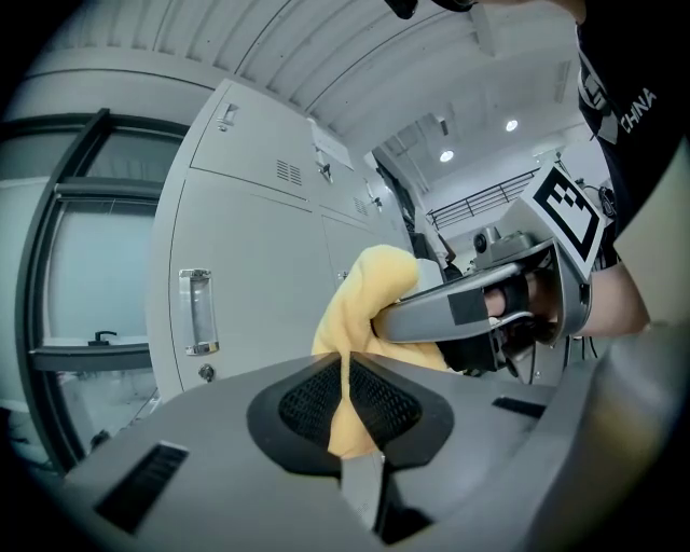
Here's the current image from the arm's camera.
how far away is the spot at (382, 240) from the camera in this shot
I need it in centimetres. 63.2 centimetres
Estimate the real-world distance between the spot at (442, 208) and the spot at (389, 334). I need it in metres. 7.267 metres
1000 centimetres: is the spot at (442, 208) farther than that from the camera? No
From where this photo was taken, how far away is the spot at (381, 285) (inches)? 4.0 inches
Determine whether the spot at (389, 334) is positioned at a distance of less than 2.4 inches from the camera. No
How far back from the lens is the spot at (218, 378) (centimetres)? 16.0 centimetres
